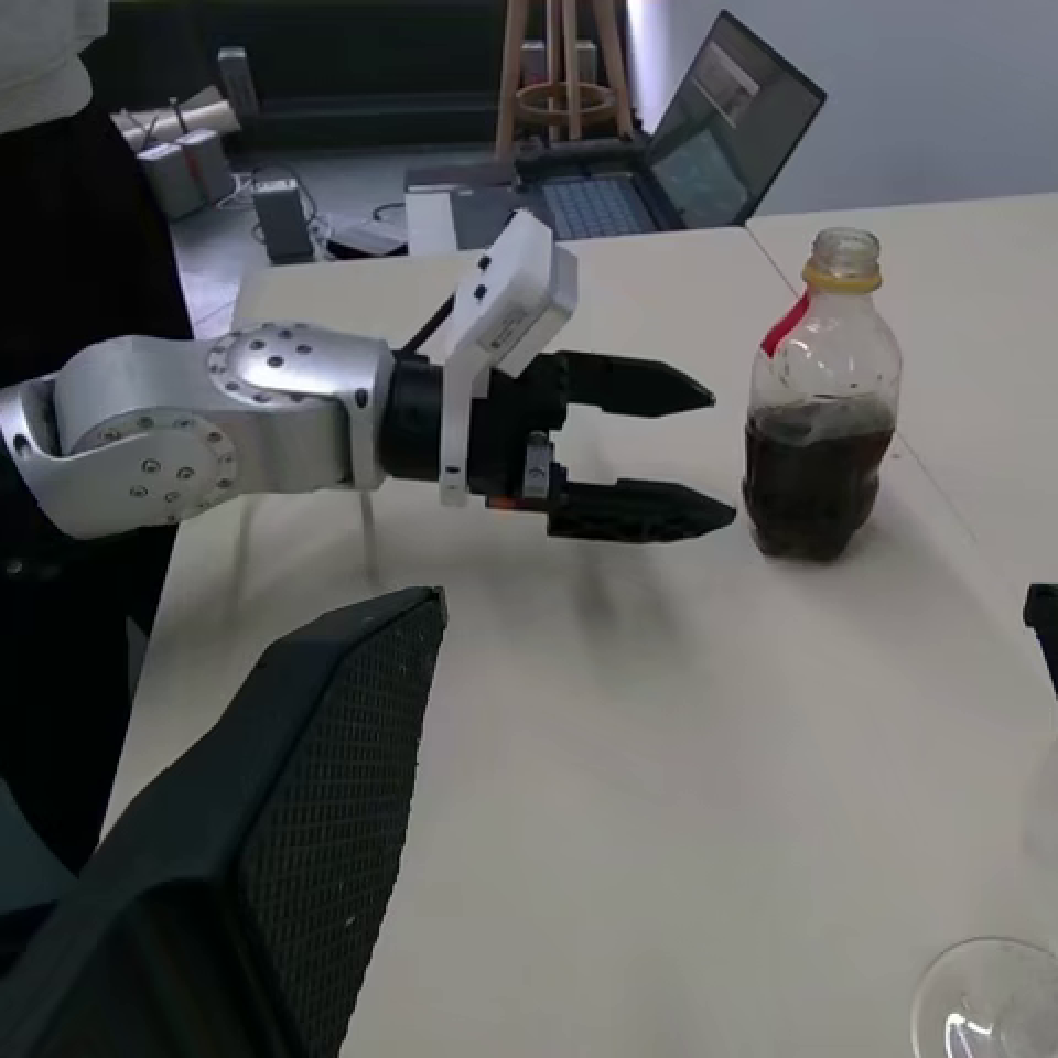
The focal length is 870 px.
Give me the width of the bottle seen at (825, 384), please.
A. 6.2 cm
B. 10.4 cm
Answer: A.
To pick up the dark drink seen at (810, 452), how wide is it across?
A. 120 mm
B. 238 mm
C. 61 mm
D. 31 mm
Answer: C.
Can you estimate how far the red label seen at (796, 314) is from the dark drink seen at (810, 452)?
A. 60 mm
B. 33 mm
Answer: A.
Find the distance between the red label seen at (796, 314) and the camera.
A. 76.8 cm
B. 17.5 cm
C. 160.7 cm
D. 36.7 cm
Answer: D.
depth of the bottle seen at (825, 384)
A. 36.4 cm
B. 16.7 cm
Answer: A.
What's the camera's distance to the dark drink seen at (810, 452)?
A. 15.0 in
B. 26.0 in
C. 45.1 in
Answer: A.
